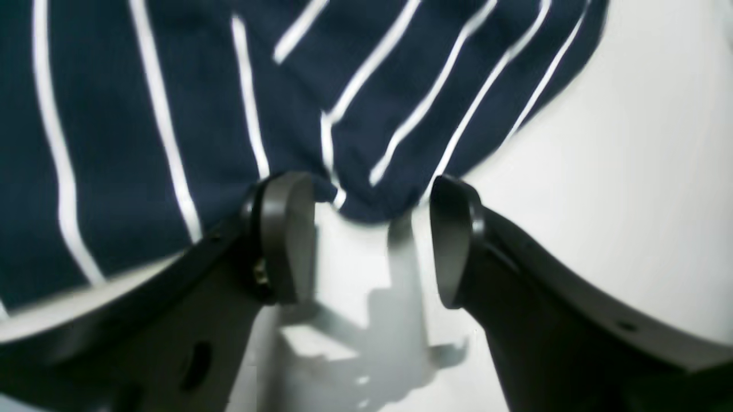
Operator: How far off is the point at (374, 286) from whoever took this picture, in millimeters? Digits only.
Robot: 138
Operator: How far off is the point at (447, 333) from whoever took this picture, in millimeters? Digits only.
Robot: 162
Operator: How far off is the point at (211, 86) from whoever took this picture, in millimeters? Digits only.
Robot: 102
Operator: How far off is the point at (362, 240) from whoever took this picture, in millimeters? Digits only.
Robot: 132
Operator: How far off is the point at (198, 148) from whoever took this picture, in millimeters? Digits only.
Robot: 104
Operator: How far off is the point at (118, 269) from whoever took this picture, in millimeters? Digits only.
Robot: 98
